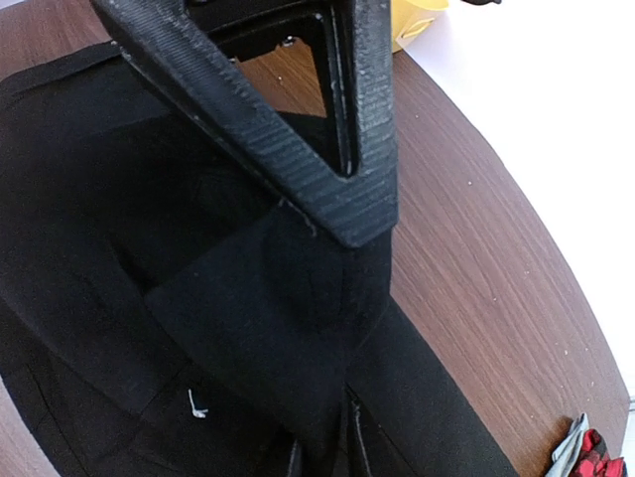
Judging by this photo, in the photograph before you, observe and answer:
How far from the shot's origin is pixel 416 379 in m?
0.245

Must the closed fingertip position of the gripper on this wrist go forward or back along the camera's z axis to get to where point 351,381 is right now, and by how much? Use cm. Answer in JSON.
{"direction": "forward", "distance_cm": 12.8}

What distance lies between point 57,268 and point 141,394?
0.089 meters

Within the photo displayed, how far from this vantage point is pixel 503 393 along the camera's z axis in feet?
0.946

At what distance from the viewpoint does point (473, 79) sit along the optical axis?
0.477m

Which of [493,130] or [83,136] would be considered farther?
[493,130]

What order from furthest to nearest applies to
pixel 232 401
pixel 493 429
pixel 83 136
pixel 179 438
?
pixel 493 429 > pixel 83 136 > pixel 232 401 > pixel 179 438

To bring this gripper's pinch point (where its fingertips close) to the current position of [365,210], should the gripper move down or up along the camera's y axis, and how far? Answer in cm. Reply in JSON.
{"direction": "up", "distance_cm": 6.0}

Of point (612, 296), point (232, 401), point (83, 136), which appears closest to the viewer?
point (232, 401)

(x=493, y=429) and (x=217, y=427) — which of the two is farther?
(x=493, y=429)

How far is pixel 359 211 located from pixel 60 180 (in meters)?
0.217

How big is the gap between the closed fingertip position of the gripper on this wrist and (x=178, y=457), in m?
0.121

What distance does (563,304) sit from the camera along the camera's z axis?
1.342 ft

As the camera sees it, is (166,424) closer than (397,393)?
Yes

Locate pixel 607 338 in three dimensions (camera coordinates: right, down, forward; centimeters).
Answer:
(56.0, 20.0, 47.3)

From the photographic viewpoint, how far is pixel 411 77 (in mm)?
462

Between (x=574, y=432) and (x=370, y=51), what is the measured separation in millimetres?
482

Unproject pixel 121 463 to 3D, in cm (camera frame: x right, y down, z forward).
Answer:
(-11.0, 12.4, 13.2)

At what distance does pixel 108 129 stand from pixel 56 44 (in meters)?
0.154

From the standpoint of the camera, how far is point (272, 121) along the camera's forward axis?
61 mm

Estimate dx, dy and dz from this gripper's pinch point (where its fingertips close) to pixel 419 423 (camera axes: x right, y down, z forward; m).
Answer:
(0.074, 0.092, 0.136)

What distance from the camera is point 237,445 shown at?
16.7 cm

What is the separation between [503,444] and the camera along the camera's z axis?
261mm

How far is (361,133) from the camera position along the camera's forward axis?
6.9 cm

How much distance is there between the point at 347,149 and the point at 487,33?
526 millimetres

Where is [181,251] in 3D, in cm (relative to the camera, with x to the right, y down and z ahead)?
(-8.8, 1.0, 19.7)

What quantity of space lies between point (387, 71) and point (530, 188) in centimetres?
54.7
